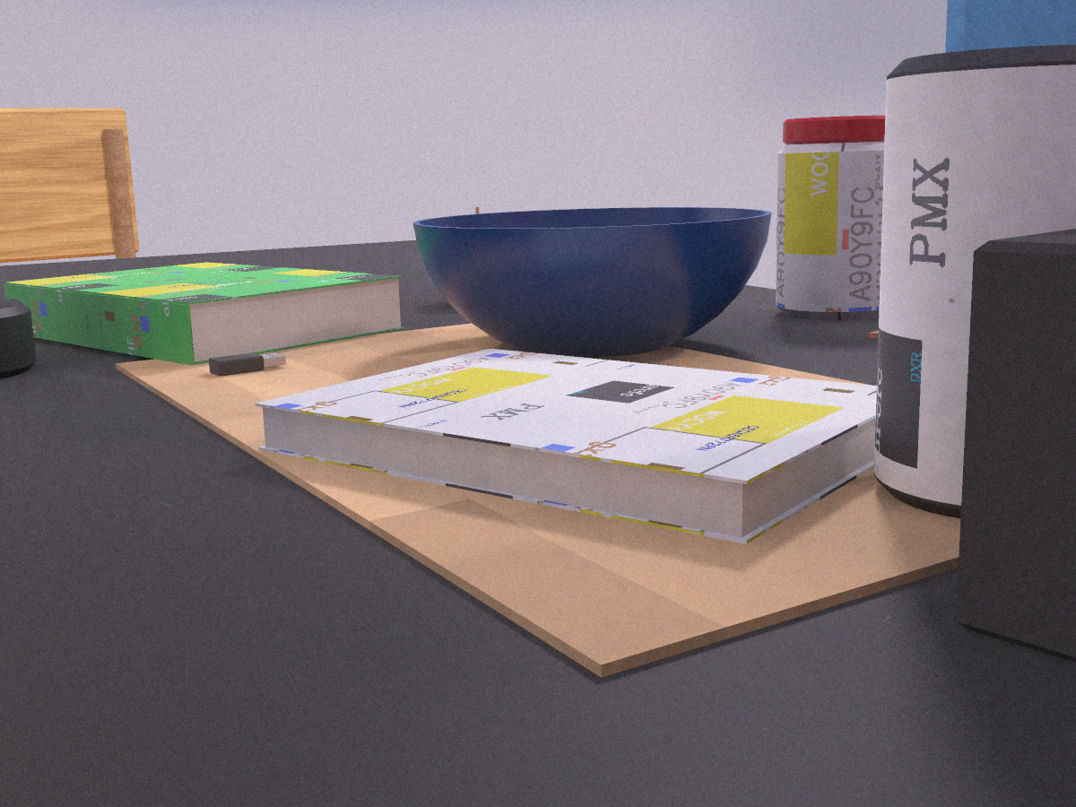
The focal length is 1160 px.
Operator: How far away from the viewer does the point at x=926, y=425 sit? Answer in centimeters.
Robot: 31.1
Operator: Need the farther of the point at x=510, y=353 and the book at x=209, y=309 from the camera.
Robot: book at x=209, y=309
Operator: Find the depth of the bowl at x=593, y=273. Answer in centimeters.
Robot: 52.4
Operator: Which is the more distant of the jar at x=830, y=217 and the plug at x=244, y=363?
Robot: jar
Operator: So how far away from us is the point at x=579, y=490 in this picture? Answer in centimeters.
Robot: 33.0
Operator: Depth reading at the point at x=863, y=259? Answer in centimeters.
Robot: 68.1
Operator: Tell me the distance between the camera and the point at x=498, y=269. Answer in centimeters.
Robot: 53.5
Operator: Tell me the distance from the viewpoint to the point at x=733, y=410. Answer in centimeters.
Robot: 37.4
